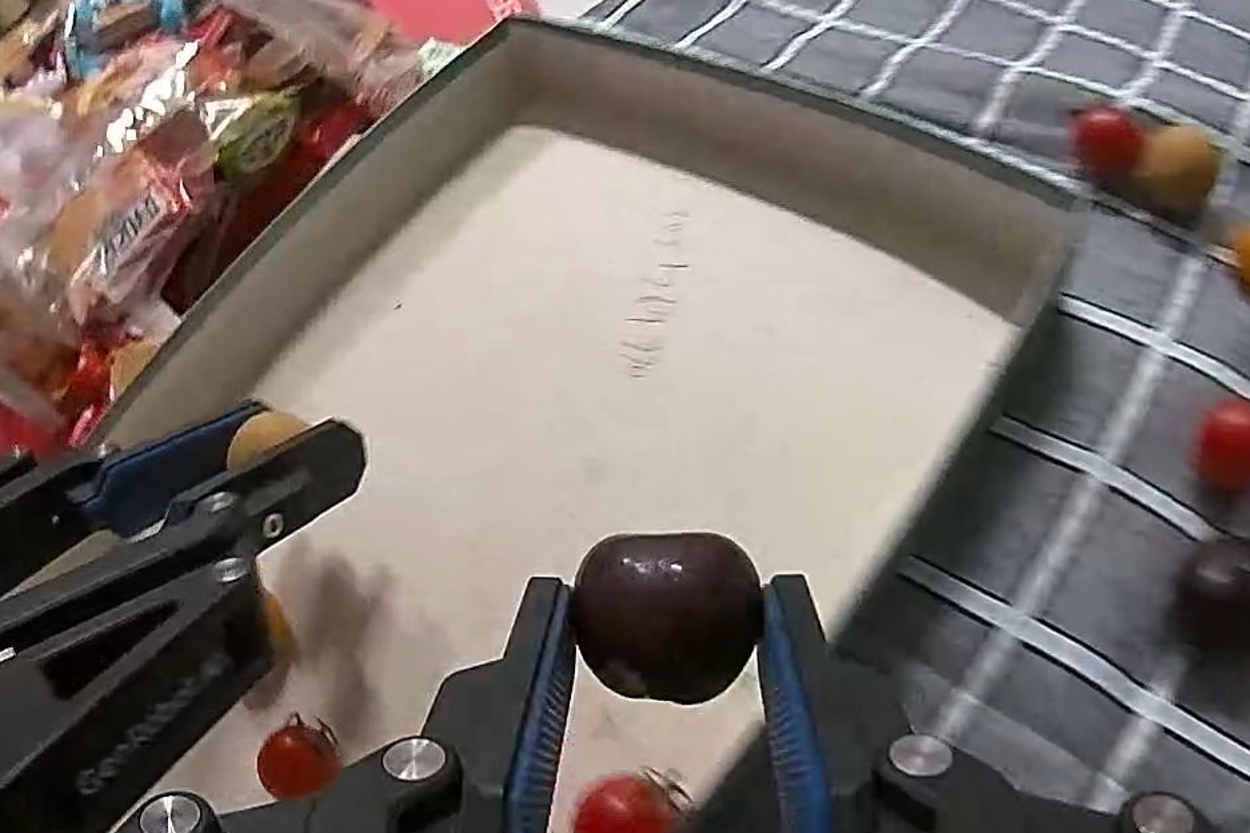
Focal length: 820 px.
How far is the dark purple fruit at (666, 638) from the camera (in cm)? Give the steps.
Physical size ≈ 2.5 cm
Endpoints: (666, 534), (666, 701)
Size in the image = 701 - 534 = 167 px
Depth = focal length × physical size / size in the image = 820 × 2.5 / 167 = 12.3 cm
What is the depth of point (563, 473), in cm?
20.7
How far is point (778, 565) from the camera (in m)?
0.182
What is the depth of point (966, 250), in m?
0.208
